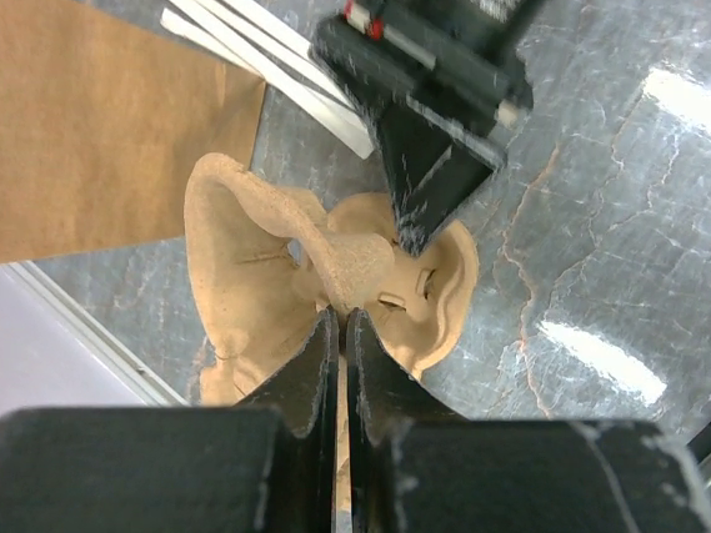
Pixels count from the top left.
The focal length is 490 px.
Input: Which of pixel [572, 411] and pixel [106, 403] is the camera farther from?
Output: pixel [106, 403]
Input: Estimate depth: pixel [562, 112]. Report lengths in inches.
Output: 12.5 inches
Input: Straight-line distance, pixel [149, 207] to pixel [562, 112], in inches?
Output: 10.6 inches
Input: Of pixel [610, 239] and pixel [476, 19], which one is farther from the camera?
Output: pixel [610, 239]
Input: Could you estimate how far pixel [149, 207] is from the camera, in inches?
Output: 11.7 inches
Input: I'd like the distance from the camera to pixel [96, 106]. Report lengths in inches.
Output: 9.5 inches
